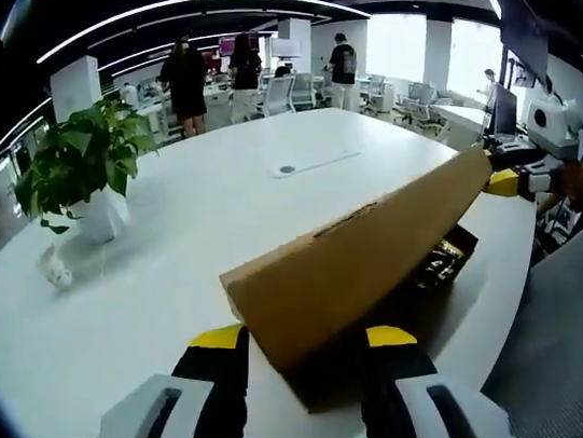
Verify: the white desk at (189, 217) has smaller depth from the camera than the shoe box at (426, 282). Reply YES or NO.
NO
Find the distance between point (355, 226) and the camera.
10.3 centimetres
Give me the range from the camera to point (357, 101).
371.6 centimetres
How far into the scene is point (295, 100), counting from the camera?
302.7 centimetres
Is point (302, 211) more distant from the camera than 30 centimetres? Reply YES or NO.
YES
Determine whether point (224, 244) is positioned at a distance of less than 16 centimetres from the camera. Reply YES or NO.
NO
